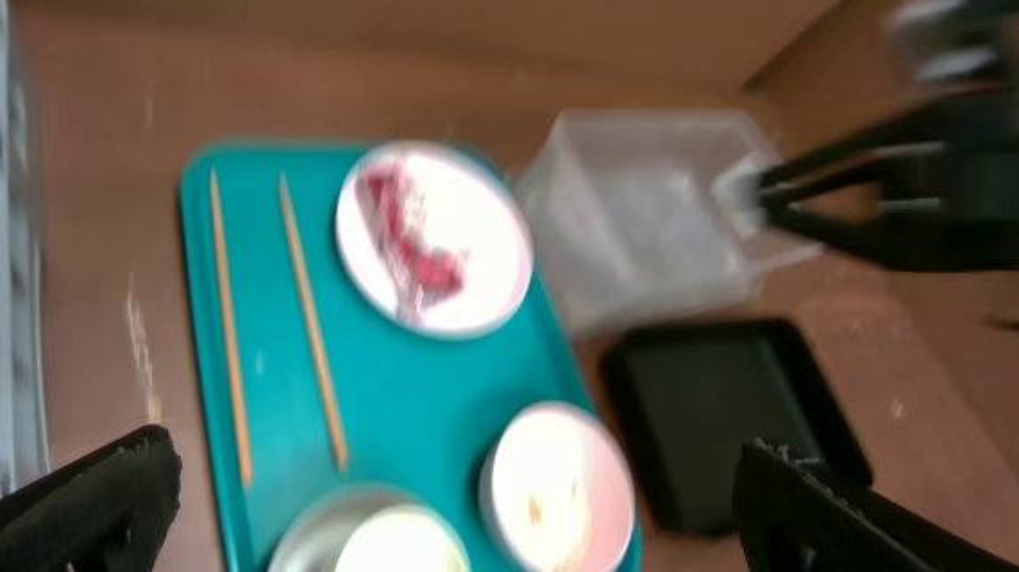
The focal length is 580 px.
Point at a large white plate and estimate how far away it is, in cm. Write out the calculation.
Position in the image: (474, 224)
Edge pixels: (347, 175), (519, 304)
Size in pixels = √((519 - 347)² + (304 - 175)²) = 215 px
Physical size ≈ 18.9 cm
Distance from the camera = focal length · physical size / size in pixels = 580 · 18.9 / 215 = 51.0 cm
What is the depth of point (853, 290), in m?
0.803
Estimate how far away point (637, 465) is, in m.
0.509
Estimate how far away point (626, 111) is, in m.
0.791
